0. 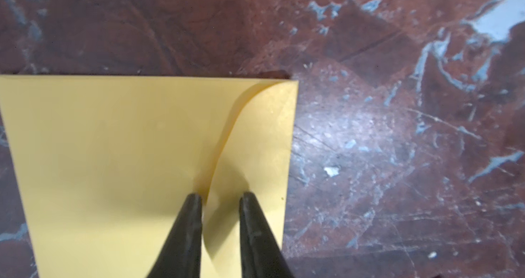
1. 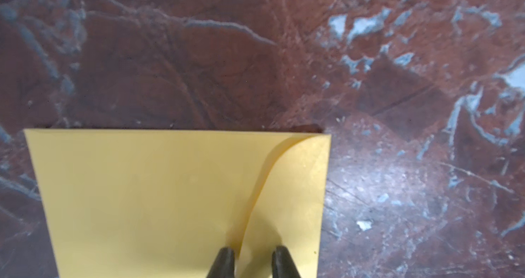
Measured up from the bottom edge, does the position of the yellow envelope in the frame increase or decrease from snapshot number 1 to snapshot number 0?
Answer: increase
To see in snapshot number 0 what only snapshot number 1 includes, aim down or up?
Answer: up
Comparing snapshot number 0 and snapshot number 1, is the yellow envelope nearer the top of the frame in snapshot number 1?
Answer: no
